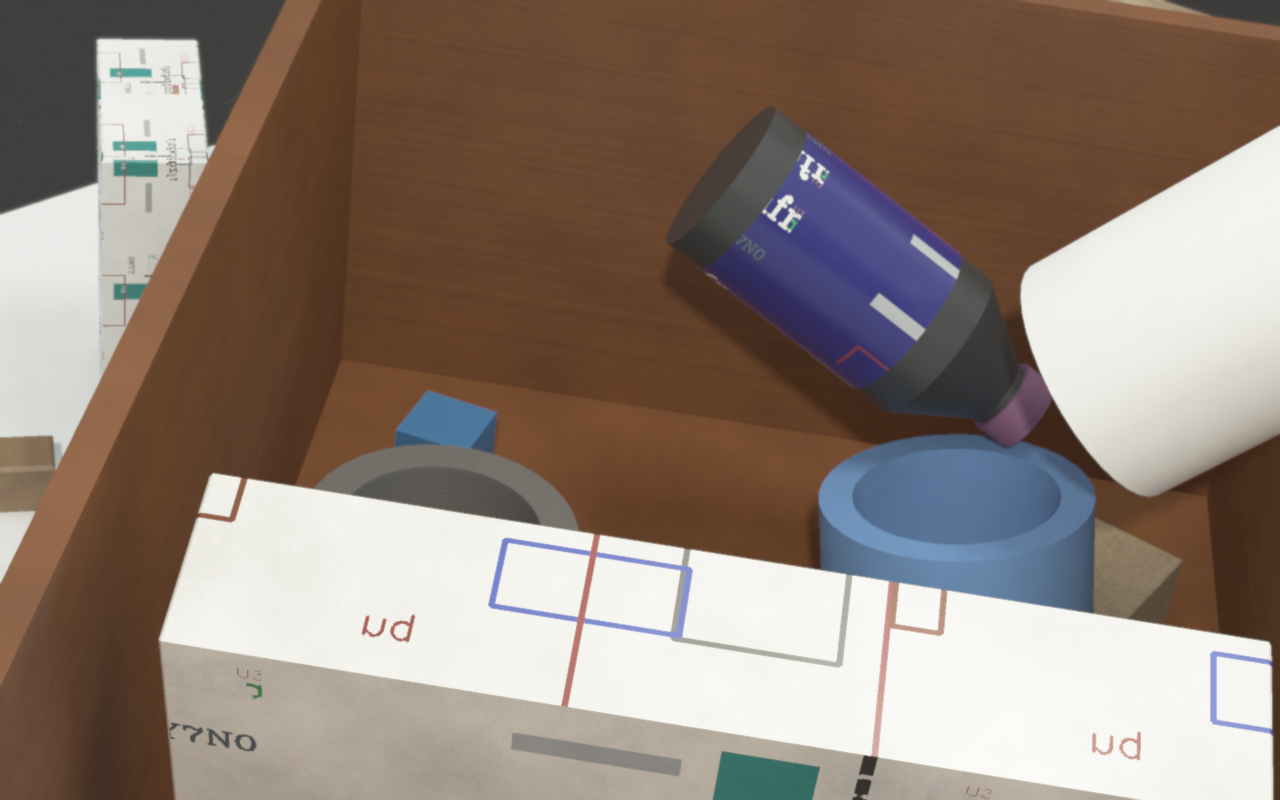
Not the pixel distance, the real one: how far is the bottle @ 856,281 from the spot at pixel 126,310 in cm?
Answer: 28.5 cm
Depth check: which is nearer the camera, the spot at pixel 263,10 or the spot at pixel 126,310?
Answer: the spot at pixel 126,310
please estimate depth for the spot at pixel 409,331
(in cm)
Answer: 116.4 cm
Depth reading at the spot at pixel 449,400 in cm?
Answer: 110.8 cm
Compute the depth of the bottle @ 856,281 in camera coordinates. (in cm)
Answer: 97.7 cm
